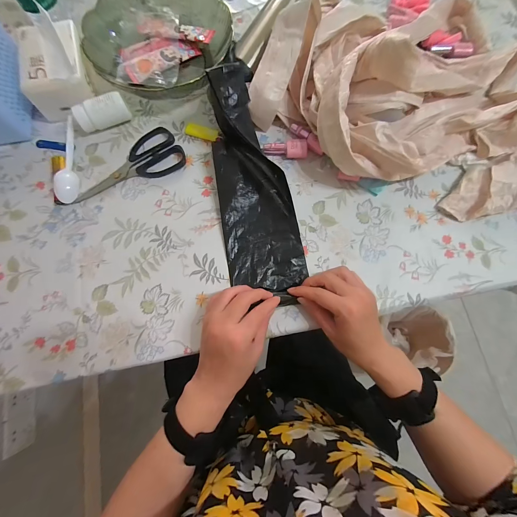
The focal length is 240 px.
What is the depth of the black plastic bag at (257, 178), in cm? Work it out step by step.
Opposite edges: (242, 61), (279, 306)
Physical size across the view ≈ 36.1 cm
Size in the image = sqrt((279 - 242)^2 + (306 - 61)^2) = 248 px
Distance = focal length * physical size / size in the image = 240 * 36.1 / 248 = 34.9 cm
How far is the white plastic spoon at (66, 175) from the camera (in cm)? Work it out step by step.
Opposite edges: (68, 115), (68, 204)
Physical size across the view ≈ 14.2 cm
Size in the image = 204 - 115 = 89 px
Distance = focal length * physical size / size in the image = 240 * 14.2 / 89 = 38.3 cm
